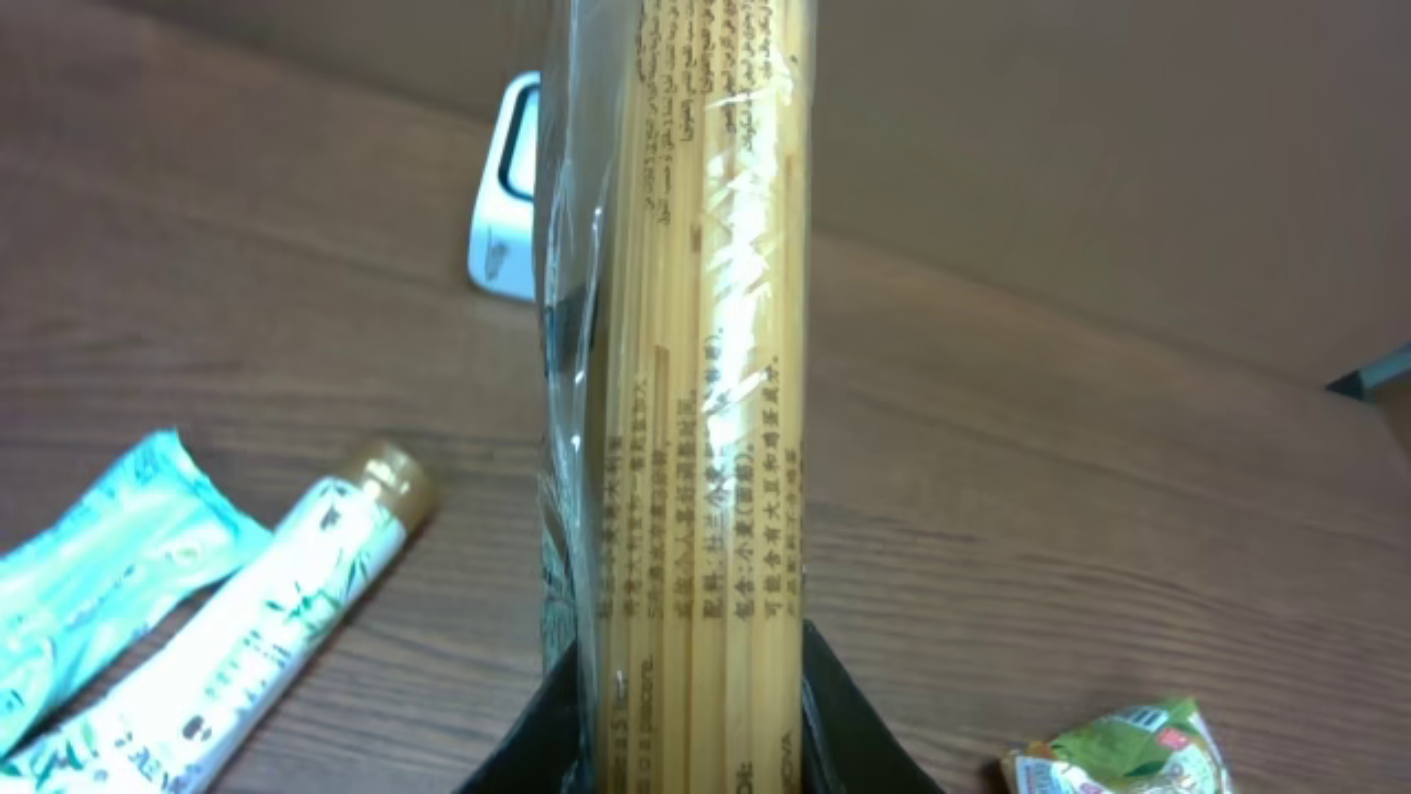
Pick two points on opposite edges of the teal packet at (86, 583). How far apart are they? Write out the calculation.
Physical size ≈ 5.5 cm
Endpoints: (45, 531), (131, 640)
Apparent size = √((131 − 45)² + (640 − 531)²) = 139 px
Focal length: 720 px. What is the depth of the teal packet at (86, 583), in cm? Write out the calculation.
Distance = focal length × physical size ÷ apparent size = 720 × 5.5 ÷ 139 = 28.5 cm
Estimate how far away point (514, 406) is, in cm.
41.6
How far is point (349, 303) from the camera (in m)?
0.422
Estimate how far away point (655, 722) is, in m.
0.063
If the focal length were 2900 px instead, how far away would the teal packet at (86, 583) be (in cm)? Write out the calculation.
Distance = focal length × physical size ÷ apparent size = 2900 × 5.5 ÷ 139 = 114.7 cm
